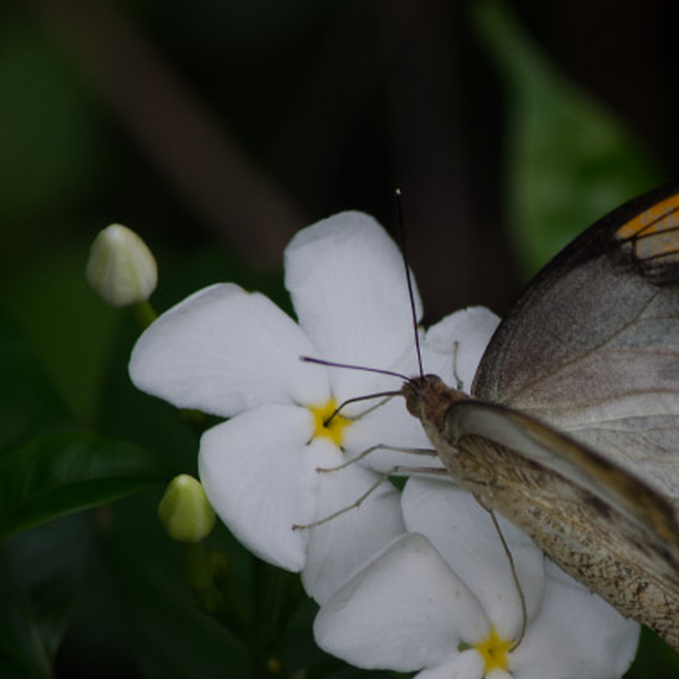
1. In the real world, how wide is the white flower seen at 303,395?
3.5 cm
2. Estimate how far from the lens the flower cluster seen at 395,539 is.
18.3 cm
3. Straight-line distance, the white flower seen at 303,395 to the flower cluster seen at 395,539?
2.1 cm
